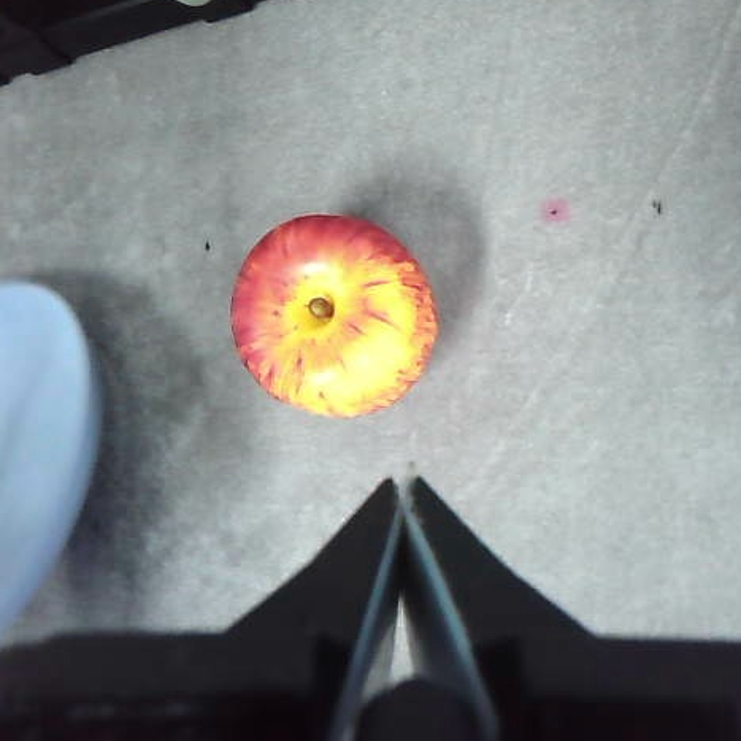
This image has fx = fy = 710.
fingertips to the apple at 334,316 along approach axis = 12 centimetres
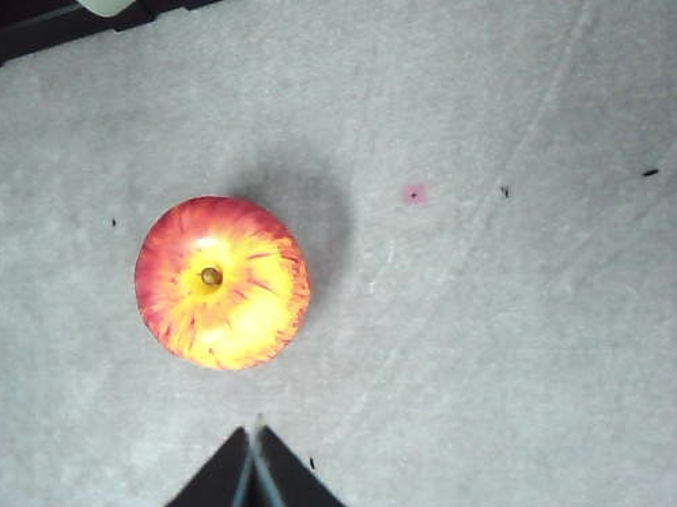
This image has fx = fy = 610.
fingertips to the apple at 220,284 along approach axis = 12 centimetres
